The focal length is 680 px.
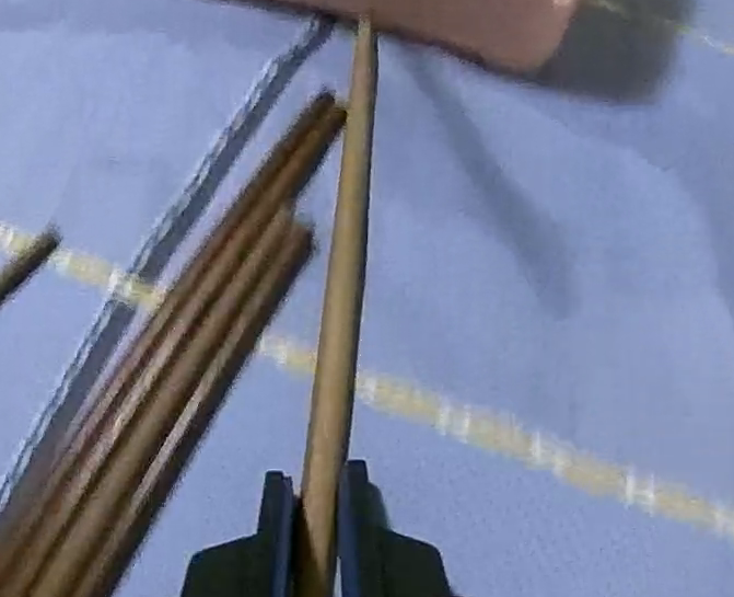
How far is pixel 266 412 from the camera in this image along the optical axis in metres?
0.134

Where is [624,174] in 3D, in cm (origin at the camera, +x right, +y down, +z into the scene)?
(6.5, -3.1, 15.8)

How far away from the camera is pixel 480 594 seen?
11.5cm

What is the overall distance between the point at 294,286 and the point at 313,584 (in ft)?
0.214

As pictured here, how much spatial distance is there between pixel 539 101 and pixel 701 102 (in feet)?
0.167

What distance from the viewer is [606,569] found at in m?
0.115

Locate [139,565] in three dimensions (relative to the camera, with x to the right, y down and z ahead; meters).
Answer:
(-0.044, 0.052, 0.119)

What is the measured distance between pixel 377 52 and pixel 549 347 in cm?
9.9

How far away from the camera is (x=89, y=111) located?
17.9 cm

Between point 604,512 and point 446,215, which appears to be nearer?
point 604,512

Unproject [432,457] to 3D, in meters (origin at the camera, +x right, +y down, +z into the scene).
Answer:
(0.013, 0.031, 0.129)

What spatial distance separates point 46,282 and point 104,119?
53mm

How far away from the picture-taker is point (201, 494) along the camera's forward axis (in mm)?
126

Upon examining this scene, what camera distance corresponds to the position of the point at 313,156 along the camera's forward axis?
0.163 meters

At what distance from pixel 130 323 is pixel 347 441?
0.056m

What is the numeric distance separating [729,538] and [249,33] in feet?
0.602

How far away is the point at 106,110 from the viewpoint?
178 mm

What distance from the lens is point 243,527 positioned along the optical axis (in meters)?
0.123

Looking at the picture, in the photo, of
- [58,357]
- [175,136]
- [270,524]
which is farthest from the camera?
[175,136]

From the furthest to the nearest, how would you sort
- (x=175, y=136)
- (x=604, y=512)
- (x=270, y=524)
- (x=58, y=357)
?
(x=175, y=136) → (x=58, y=357) → (x=604, y=512) → (x=270, y=524)

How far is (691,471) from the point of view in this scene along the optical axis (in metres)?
0.122

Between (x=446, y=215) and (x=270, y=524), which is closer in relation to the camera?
(x=270, y=524)

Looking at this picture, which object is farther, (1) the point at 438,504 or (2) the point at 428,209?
(2) the point at 428,209
